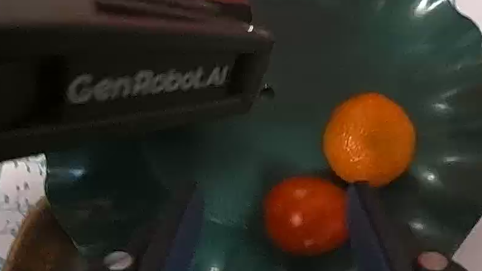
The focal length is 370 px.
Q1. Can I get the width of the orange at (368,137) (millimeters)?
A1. approximately 39 millimeters

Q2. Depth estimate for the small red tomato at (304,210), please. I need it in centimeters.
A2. approximately 14.0 centimeters

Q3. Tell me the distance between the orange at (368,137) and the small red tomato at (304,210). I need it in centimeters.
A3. approximately 3.9 centimeters

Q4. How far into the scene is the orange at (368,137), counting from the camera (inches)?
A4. approximately 5.7 inches

